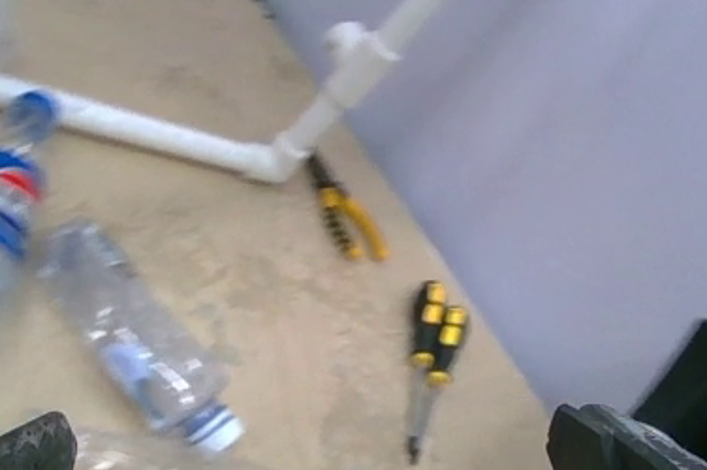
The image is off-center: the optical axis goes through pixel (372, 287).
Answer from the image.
Estimate the offset from the camera to the bottle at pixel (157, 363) in millimeters, expressed along x right, y down, z forward.
(-136, 49, 513)

